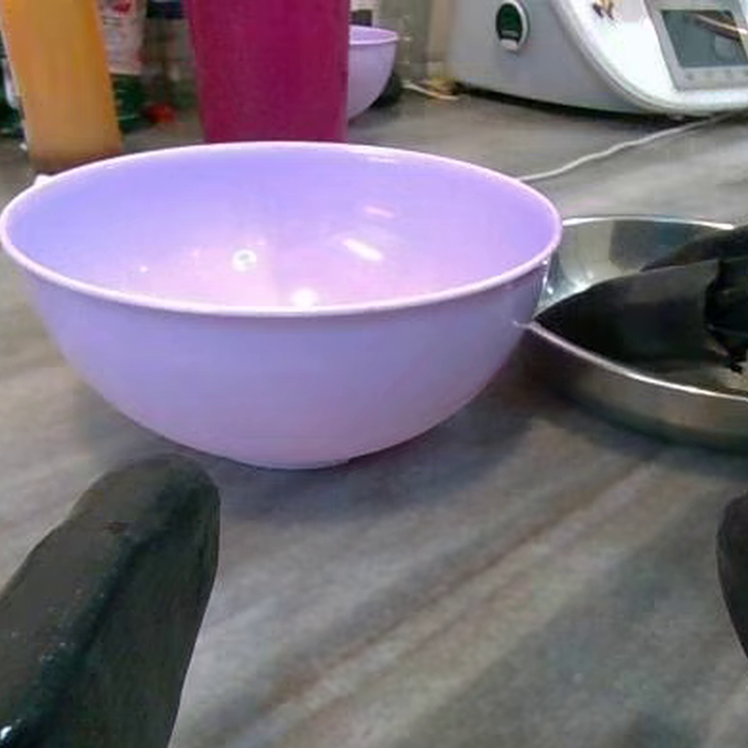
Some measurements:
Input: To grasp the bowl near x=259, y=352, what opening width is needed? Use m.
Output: Approximately 0.114m
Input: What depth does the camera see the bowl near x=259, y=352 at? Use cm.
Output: Approximately 15.6cm
